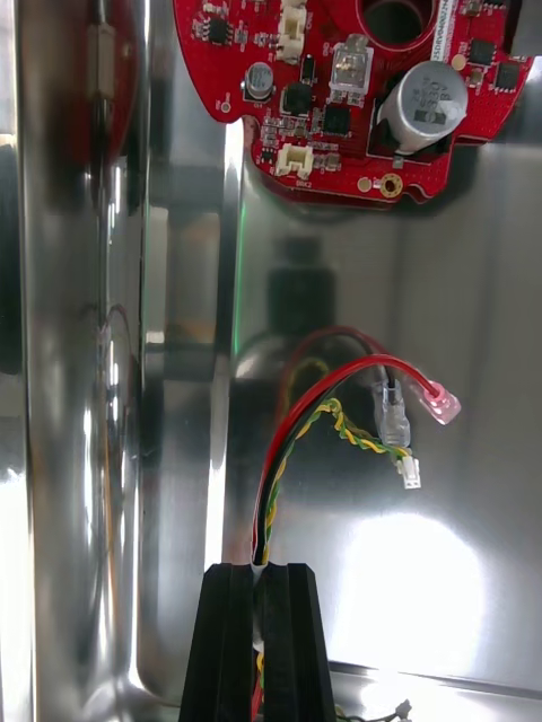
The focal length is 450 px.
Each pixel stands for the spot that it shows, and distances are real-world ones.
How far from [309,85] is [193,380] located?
0.281 feet

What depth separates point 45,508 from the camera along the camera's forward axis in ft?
0.410

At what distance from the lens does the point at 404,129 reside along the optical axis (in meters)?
0.099

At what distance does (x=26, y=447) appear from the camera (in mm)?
117

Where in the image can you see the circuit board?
(339, 102)

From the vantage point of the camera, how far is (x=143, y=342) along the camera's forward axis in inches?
5.37

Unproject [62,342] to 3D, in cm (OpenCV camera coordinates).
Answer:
(-5.5, -0.5, 12.3)

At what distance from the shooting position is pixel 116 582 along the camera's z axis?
0.148m

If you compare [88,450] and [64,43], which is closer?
[64,43]

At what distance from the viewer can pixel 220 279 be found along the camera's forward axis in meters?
0.131

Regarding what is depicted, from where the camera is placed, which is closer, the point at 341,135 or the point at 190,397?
the point at 341,135

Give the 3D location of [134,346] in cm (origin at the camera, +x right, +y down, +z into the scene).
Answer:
(-3.9, -0.4, 13.7)

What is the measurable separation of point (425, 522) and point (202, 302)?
0.316ft

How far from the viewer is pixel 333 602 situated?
0.145 meters

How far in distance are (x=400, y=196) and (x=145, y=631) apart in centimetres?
16.1

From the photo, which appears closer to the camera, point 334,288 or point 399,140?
point 399,140

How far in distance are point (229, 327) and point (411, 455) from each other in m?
0.067

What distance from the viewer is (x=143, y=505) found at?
0.145m
